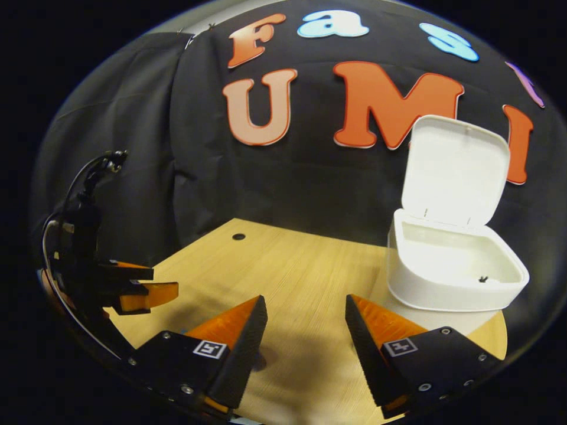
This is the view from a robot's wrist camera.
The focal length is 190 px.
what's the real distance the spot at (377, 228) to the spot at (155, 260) Around 89.2 centimeters.
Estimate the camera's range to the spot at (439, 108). The spot at (439, 108) sits about 26.9 centimeters away.
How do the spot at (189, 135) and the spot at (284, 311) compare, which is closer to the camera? Going with the spot at (284, 311).
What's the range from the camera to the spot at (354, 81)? 33.1 centimeters from the camera.
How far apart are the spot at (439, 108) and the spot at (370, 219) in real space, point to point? Looks like 43.2 centimeters.
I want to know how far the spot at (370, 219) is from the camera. Estimated at 53.7 centimeters.
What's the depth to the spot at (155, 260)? That's 66.4 centimeters.
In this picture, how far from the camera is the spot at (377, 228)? It's roughly 54.0 centimeters from the lens.
